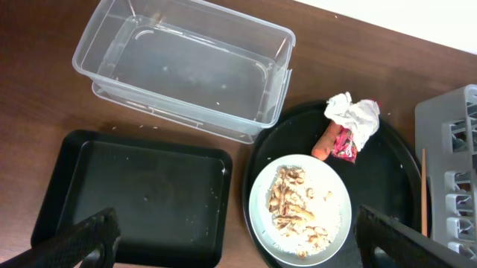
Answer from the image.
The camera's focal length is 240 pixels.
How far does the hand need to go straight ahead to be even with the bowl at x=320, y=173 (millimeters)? 302 mm
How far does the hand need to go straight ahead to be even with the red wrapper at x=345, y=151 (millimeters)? 338 mm
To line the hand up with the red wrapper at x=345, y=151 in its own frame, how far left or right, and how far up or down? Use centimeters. Right: 20.7 cm, then down: 16.5 cm
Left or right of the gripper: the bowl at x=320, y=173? Right
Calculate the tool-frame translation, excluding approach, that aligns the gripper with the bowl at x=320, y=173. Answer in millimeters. Right: 152 mm, then down: 192 mm
